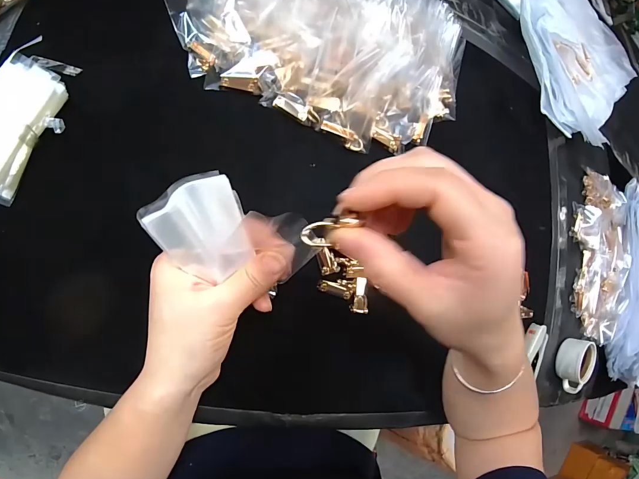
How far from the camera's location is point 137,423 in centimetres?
19.3

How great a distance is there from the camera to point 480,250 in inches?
5.59

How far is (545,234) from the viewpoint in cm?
44.7

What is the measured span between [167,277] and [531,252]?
17.84 inches

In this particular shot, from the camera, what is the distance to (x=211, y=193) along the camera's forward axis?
199mm

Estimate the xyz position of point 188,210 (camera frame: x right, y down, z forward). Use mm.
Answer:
(-72, -17, 193)

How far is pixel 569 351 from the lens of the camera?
0.435 metres

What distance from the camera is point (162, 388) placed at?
19.5cm

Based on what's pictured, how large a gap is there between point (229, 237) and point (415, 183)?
12.0cm

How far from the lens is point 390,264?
16.4cm

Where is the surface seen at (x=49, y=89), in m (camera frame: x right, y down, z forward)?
(-0.193, -0.118, 0.198)

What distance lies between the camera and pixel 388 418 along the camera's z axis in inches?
12.90

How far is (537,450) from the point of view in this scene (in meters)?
0.243

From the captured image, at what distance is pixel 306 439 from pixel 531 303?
13.59 inches

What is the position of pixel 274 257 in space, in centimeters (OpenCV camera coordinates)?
(-2.7, 1.1, 21.7)

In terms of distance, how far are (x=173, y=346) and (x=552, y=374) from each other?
54.5 centimetres
